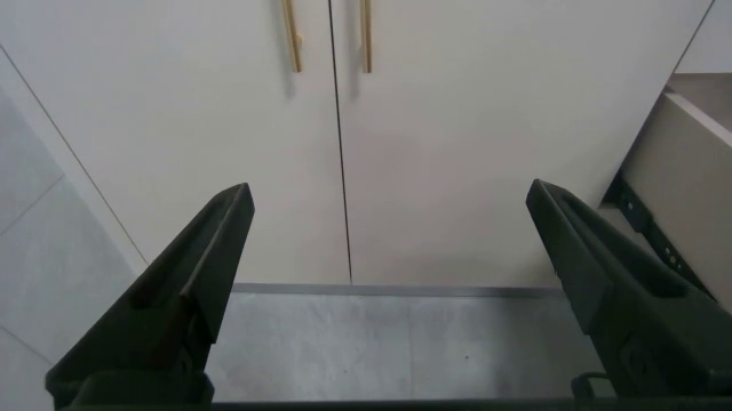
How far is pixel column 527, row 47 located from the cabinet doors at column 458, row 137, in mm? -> ~140 millimetres
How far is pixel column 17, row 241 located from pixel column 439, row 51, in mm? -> ~624 millimetres
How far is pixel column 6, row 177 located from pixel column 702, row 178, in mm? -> ~882 millimetres
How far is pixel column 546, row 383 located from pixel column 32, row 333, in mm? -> ~893 millimetres
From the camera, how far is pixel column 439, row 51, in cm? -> ~43.9 centimetres
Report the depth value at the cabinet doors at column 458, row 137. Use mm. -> ~522 millimetres
